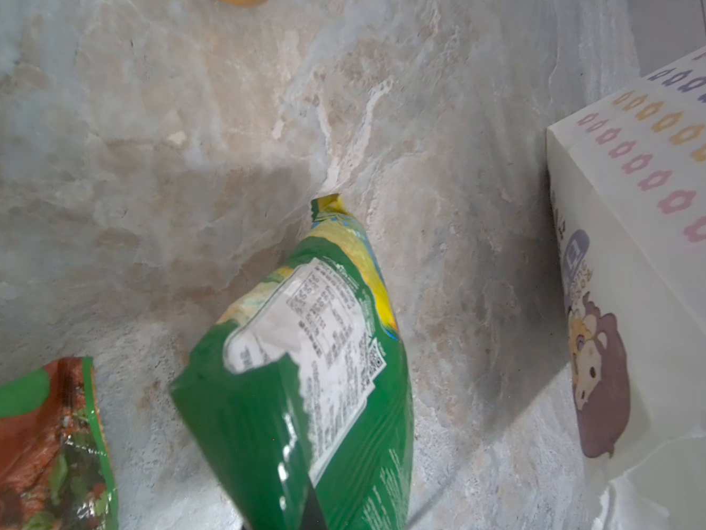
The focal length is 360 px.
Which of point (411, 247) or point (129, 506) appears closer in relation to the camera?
point (129, 506)

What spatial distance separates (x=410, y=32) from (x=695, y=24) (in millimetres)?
493

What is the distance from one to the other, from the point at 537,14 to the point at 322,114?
282 millimetres

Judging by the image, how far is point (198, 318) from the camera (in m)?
0.15

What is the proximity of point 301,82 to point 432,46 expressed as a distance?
0.12 m

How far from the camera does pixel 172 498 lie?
0.447ft

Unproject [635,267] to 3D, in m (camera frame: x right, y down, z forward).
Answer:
(0.139, 0.002, 0.217)

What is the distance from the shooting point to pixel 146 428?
5.16 inches

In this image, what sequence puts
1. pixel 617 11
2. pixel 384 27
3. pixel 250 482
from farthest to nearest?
pixel 617 11 > pixel 384 27 > pixel 250 482

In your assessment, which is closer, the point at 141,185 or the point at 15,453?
the point at 15,453

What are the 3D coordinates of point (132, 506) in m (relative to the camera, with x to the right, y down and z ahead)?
(-0.088, 0.091, 0.126)

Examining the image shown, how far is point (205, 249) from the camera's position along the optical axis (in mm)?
153

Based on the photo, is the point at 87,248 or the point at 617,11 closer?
the point at 87,248

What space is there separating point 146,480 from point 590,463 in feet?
0.71

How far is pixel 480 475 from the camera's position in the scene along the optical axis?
0.27 meters

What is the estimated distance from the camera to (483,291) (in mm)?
290

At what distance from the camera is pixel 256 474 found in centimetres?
7.0

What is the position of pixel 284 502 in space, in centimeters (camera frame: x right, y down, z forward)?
(-1.4, 4.4, 6.8)

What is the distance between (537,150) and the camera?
356mm

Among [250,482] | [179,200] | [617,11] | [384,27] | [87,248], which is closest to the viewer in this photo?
[250,482]

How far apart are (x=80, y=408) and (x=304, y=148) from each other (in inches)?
5.97

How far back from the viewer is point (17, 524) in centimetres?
8.2

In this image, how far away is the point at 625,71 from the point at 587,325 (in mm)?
398
